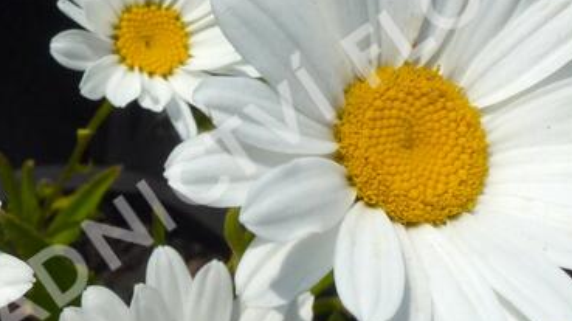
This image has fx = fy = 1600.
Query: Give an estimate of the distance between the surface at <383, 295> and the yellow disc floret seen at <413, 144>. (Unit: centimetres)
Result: From the surface at <383, 295> to the yellow disc floret seen at <413, 144> it is 3.6 cm.
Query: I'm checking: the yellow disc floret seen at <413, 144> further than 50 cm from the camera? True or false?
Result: false
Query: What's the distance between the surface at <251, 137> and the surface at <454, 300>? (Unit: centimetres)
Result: The vector from the surface at <251, 137> to the surface at <454, 300> has a length of 4.3 cm.
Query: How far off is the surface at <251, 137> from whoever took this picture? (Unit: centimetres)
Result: In this image, the depth of the surface at <251, 137> is roughly 23.7 cm.
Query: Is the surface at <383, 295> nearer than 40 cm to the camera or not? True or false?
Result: true
